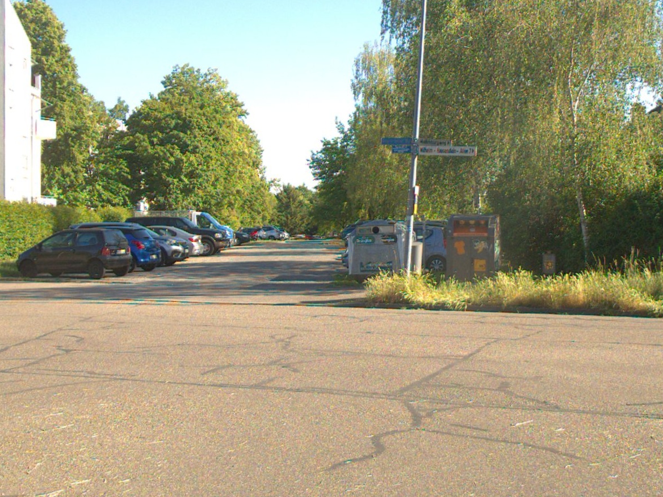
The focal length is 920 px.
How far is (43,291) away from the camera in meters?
24.9

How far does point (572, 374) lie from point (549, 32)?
15207mm

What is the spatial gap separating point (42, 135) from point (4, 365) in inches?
2351

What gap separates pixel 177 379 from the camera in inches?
373

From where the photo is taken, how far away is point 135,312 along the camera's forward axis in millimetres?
18049

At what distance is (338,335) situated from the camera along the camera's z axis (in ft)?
44.3

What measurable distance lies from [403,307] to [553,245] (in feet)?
29.0

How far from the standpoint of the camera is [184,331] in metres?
14.1

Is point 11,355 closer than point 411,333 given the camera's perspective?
Yes

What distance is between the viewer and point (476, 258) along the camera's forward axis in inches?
892

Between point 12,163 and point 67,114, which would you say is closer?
point 12,163

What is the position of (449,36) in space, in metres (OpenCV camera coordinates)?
(3.45, -5.91, 26.50)

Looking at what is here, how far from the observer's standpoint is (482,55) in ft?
93.6

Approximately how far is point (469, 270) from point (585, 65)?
237 inches

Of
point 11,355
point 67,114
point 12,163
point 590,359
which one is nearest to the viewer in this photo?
point 590,359

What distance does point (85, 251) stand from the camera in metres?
28.1

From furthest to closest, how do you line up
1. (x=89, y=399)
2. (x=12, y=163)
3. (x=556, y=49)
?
(x=12, y=163), (x=556, y=49), (x=89, y=399)

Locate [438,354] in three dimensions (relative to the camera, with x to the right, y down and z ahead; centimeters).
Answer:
(131, 124, 1118)

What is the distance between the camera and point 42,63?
256 ft

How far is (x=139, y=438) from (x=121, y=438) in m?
0.37

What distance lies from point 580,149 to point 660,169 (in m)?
4.54

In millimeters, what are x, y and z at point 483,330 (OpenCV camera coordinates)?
(2303, 1188, 13838)

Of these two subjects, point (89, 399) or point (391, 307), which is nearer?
point (89, 399)
